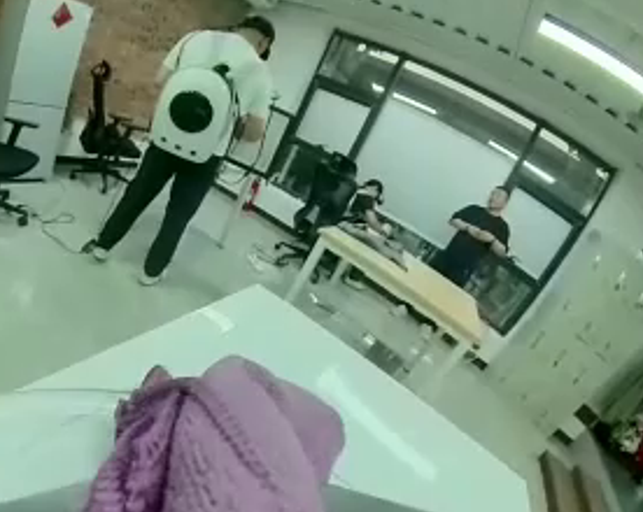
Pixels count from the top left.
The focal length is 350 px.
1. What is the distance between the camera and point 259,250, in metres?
Approx. 3.519 metres
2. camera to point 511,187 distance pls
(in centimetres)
Approx. 400.3 centimetres
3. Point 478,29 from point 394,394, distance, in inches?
Approx. 163.7 inches
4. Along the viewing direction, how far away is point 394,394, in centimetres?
Approx. 29.0 centimetres
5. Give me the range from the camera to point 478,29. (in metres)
Approx. 3.333 metres
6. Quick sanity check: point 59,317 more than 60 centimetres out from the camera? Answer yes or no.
Yes
